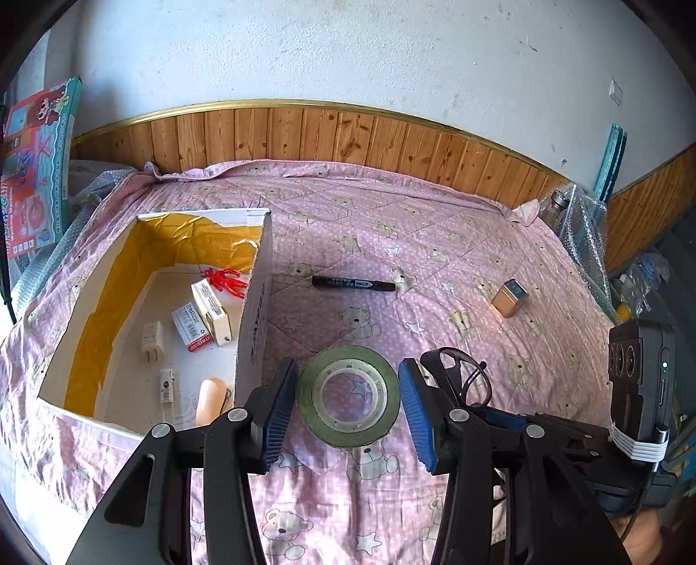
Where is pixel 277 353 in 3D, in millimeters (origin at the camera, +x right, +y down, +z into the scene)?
(-88, 75, 324)

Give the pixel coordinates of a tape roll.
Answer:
(348, 395)

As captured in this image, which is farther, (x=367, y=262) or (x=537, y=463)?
(x=367, y=262)

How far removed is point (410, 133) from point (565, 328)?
618 millimetres

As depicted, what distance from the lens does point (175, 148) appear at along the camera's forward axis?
56.2 centimetres

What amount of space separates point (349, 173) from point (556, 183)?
2.508 feet

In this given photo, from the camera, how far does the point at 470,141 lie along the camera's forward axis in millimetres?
623

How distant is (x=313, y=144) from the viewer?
2.054 ft

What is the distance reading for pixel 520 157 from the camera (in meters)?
0.644

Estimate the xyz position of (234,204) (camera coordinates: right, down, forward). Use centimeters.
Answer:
(-25.5, -20.3, 54.2)

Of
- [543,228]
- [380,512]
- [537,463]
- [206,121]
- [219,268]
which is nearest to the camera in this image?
[537,463]

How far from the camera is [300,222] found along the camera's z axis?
532 millimetres

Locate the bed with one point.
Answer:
[457,243]

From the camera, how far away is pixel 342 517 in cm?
19.4

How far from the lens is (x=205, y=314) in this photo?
0.288 meters

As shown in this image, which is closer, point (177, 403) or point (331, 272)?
point (177, 403)

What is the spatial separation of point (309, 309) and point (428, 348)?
7.10 inches

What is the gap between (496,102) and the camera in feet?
1.732

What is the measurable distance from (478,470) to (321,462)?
0.235 m
